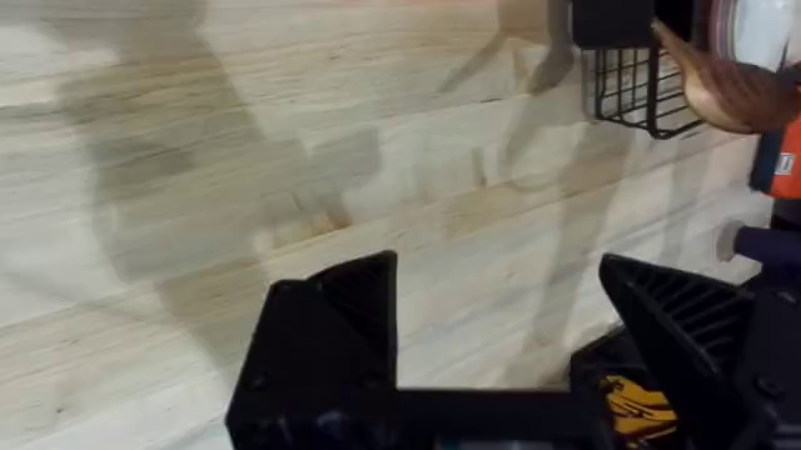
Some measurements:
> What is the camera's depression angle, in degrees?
55°
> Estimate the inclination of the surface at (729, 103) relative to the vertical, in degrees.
30°
